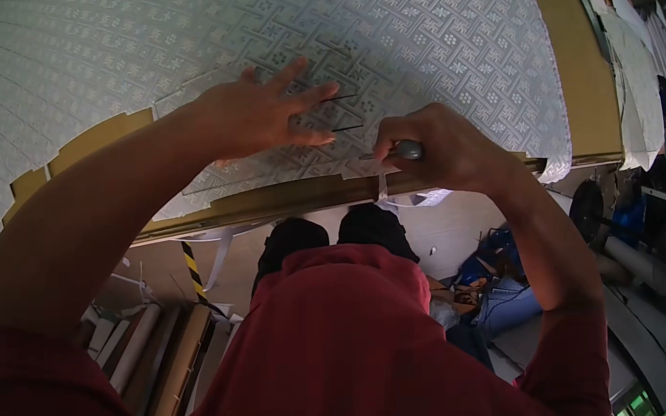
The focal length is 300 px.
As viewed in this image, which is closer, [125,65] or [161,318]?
[125,65]

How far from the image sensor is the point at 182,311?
1.374 m

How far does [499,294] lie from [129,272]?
77.28 inches

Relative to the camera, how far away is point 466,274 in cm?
136.4

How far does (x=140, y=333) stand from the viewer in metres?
1.212

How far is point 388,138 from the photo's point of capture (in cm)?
26.8

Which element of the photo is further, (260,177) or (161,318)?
(161,318)

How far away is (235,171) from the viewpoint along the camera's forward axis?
368mm

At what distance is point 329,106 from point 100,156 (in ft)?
0.885

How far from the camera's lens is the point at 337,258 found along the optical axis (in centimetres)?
48.1

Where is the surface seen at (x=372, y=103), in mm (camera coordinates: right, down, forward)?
(52, -130, 353)

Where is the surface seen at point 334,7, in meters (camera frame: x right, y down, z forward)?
(0.014, -0.263, 0.323)

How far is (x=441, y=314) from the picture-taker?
137.3 centimetres

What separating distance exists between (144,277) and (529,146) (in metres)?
1.781

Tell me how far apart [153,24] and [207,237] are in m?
0.401

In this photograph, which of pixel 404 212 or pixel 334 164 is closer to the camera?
pixel 334 164

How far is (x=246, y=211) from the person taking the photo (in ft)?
1.286

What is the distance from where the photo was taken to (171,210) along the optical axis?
37.7 cm

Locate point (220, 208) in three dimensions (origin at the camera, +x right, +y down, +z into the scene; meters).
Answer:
(-0.153, 0.000, 0.383)

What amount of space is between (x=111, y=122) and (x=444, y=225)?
135.2cm

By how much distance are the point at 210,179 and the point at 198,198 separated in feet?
0.106
